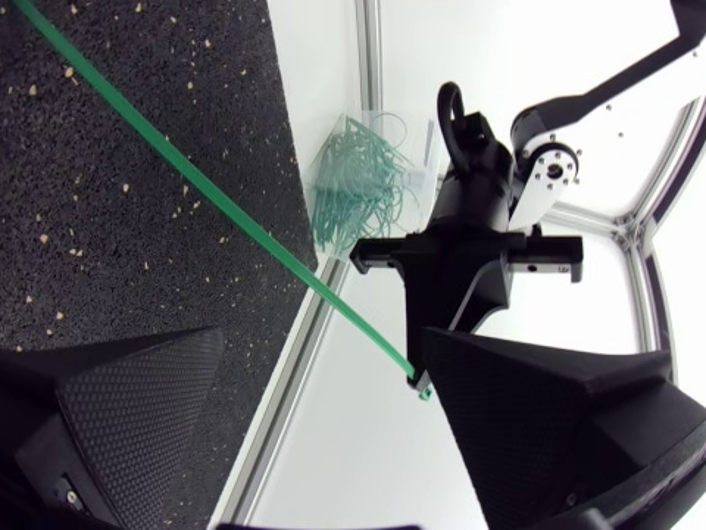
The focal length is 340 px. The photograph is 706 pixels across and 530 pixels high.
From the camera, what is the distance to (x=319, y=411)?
1.758 ft

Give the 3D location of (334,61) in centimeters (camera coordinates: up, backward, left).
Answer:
(31.4, -44.8, 2.3)

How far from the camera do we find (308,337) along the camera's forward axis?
22.73 inches

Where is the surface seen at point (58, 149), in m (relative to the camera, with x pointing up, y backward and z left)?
(0.052, -0.103, 0.136)

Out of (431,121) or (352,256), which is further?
(431,121)

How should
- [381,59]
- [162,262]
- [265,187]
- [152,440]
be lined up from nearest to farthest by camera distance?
[152,440]
[162,262]
[265,187]
[381,59]

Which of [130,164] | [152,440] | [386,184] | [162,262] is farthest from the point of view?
[386,184]

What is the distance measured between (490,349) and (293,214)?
14.21 inches

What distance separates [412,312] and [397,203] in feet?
0.776

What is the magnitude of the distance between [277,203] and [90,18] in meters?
0.277

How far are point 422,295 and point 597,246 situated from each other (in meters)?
0.782

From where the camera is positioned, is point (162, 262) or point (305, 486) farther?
point (305, 486)

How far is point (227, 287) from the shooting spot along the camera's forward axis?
293 millimetres

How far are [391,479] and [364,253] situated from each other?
420 millimetres

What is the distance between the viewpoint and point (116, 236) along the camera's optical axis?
6.13 inches

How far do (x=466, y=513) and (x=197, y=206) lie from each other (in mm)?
576

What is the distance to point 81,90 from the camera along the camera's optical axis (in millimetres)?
104

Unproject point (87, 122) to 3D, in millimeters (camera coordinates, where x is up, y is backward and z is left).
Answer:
(69, -115, 130)

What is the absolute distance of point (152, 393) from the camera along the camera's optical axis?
0.060m

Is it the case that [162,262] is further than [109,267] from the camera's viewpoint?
Yes

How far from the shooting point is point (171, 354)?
0.068 m

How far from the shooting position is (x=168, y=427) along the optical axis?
0.218ft

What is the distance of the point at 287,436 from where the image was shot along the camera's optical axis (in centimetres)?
50.5
